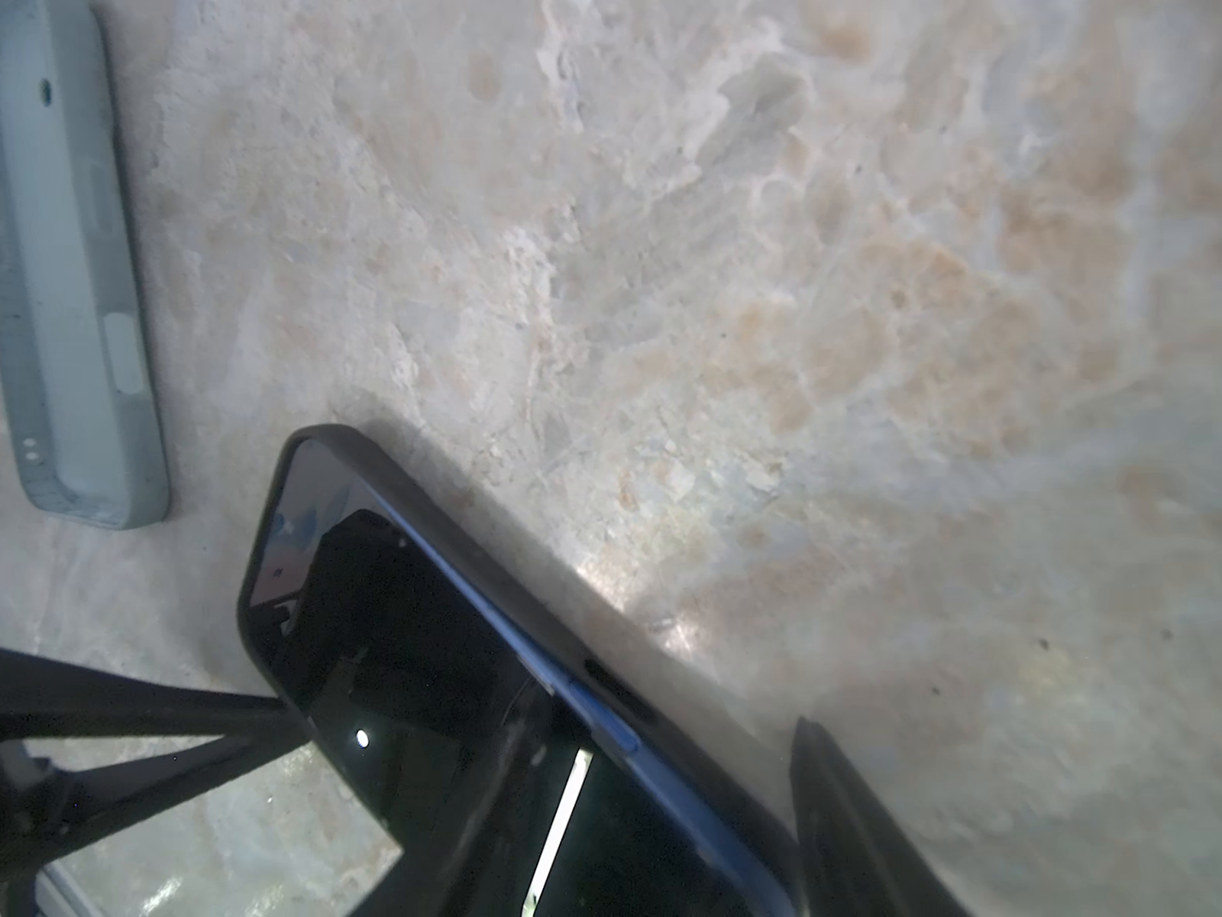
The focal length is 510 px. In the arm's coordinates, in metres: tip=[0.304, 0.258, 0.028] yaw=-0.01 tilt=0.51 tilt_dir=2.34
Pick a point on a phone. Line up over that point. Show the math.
Phone: pixel (548, 800)
Going straight down, the gripper lands at: (654, 753)
Offset right in the image ≈ -0.023 m
Offset up in the image ≈ -0.014 m
Image right, in the arm's axes = (cos(yaw), sin(yaw)) = (cos(-0.01), sin(-0.01)) = (1.000, -0.010)
Image up, in the arm's axes = (-sin(yaw), cos(yaw)) = (0.010, 1.000)
Move = offset right * image right + offset up * image up = -0.023 * (1.000, -0.010) + (-0.014) * (0.010, 1.000) = (-0.023, -0.014) m
Goal = tip + move = (0.304, 0.258) + (-0.023, -0.014) = (0.281, 0.244) m
Length of the move = sqrt((-0.023)^2 + (-0.014)^2) = 0.027 m
Lined up already (within 0.02 m)? 0.027 >= 0.02, so no
